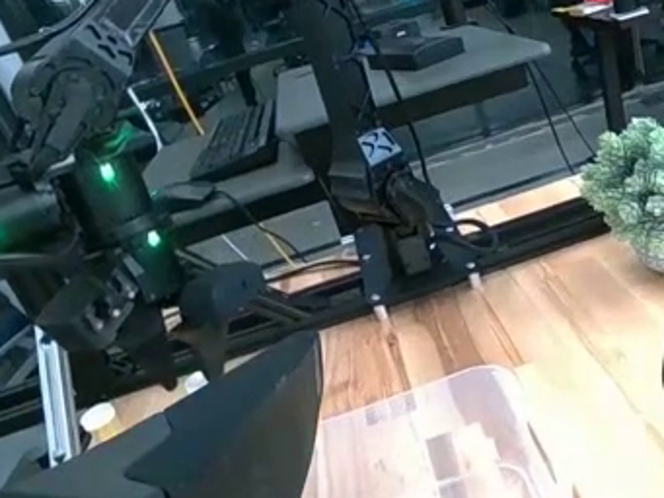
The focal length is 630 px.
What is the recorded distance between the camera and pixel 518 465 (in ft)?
1.340

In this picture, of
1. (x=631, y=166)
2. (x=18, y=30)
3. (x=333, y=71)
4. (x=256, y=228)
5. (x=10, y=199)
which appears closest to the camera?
(x=10, y=199)

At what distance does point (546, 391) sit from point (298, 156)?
719 mm

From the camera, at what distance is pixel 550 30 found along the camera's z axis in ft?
11.186

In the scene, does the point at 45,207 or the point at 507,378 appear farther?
the point at 45,207

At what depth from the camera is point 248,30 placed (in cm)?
341.2

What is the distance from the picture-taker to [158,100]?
3.536 m

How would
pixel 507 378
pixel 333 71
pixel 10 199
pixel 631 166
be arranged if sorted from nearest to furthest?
pixel 507 378
pixel 10 199
pixel 631 166
pixel 333 71

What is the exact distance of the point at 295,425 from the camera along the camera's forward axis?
93mm

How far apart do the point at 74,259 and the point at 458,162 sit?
3176mm

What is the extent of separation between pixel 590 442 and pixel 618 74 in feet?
7.875

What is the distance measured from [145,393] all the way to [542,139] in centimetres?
312.2

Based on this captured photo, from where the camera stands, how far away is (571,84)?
3480mm

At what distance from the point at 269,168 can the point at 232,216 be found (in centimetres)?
13.0

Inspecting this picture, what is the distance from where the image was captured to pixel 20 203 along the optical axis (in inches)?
18.41

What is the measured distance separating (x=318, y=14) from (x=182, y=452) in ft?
1.842

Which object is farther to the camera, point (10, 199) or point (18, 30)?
point (18, 30)

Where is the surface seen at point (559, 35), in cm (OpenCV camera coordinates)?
(129.3, -121.6, 341.5)

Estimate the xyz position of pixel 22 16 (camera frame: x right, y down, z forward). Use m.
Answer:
(-1.530, -1.173, 3.464)

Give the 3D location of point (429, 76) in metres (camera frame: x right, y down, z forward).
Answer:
(0.163, -0.286, 1.033)

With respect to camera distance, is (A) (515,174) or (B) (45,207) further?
(A) (515,174)

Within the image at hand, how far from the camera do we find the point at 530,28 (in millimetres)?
3412

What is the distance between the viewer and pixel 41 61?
0.461 metres
